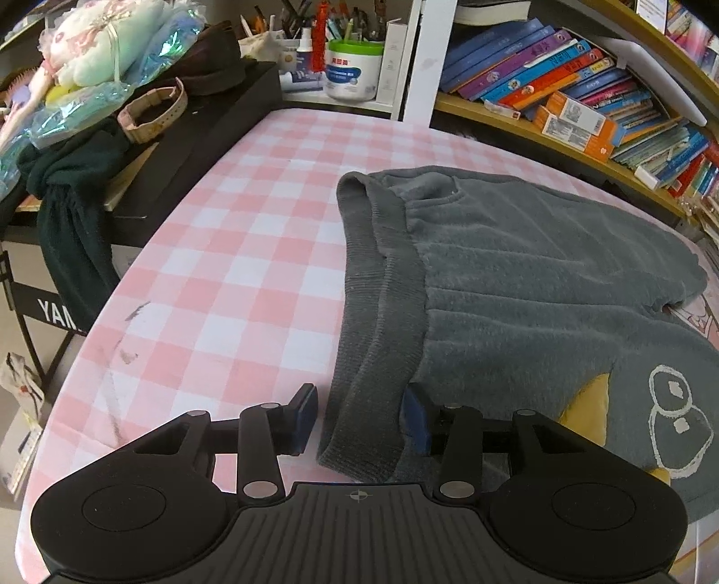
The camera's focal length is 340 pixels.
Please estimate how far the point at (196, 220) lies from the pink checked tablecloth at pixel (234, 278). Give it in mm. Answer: 79mm.
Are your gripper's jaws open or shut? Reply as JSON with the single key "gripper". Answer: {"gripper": "open"}
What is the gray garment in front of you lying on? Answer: A table with a checked cloth.
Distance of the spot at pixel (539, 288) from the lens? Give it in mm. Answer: 221mm.
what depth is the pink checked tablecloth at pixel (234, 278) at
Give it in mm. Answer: 214mm.
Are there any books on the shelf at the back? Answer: Yes, there are several.
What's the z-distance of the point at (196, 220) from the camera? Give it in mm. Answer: 246mm.
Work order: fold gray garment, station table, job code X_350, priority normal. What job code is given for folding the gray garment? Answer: The job code for folding the gray garment is X_350.
